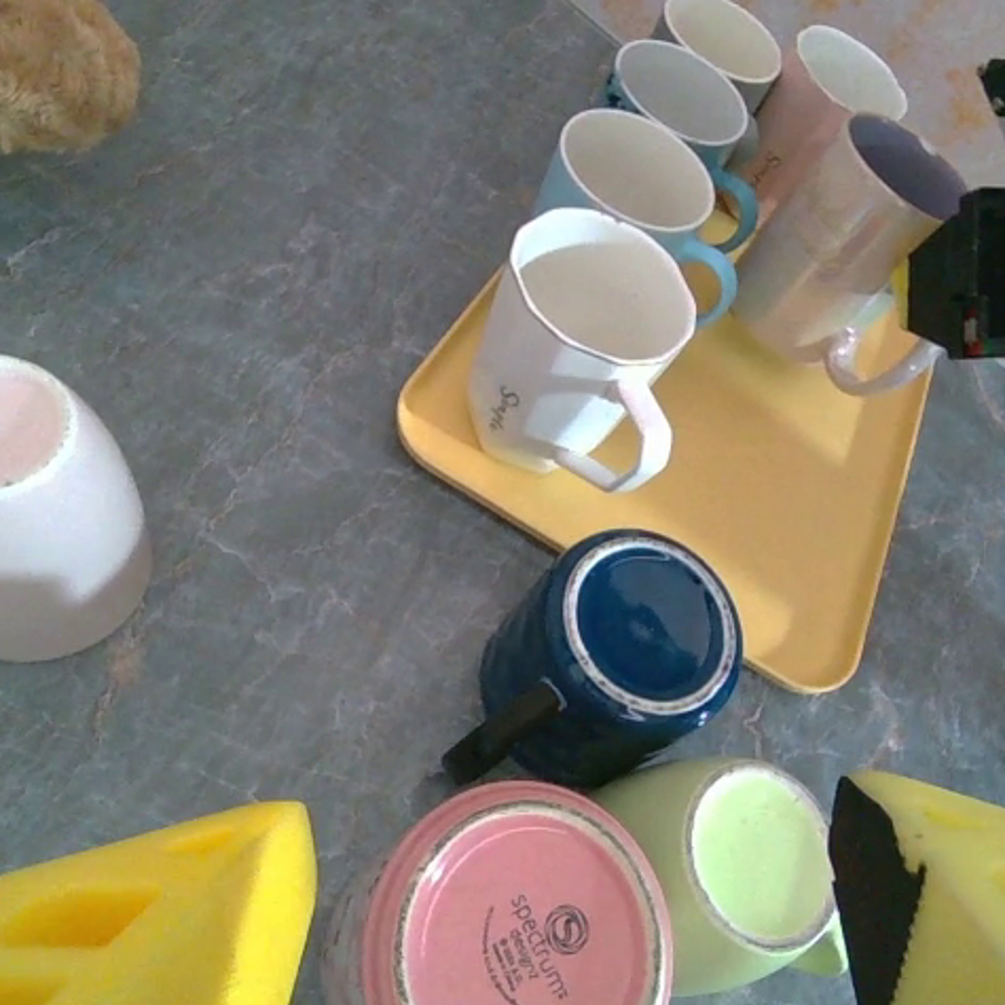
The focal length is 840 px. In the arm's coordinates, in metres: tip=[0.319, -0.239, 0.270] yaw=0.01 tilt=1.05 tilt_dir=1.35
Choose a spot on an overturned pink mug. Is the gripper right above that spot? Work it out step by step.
Overturned pink mug: at (487, 940)
Where the gripper would land: (374, 929)
Error right in the picture ≈ 0.030 m
Error up in the picture ≈ -0.002 m
Picture right, in the arm's axes = (cos(yaw), sin(yaw)) = (cos(0.01), sin(0.01)) = (1.000, 0.010)
Picture up, in the arm's axes = (-sin(yaw), cos(yaw)) = (-0.010, 1.000)
Move = error right · picture right + error up · picture up = 0.030 · (1.000, 0.010) + (-0.002) · (-0.010, 1.000) = (0.030, -0.002) m
New position = tip + move = (0.319, -0.239) + (0.030, -0.002) = (0.349, -0.241) m
Distance to move = √(0.030² + (-0.002)²) = 0.030 m
Lined up (within 0.02 m)? 0.030 ≥ 0.02, so no
